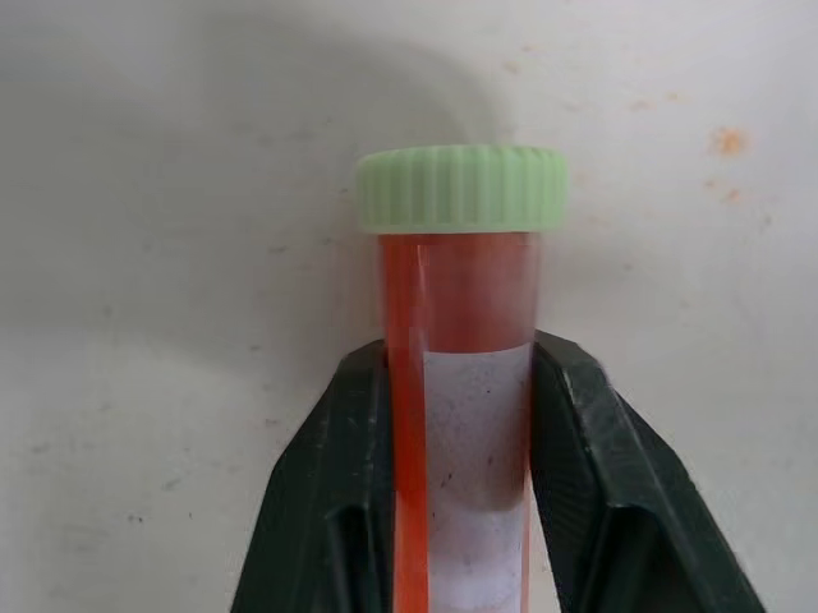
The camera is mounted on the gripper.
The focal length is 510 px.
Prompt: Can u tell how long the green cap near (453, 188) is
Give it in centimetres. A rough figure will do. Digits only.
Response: 3

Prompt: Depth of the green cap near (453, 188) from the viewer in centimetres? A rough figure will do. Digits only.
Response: 7

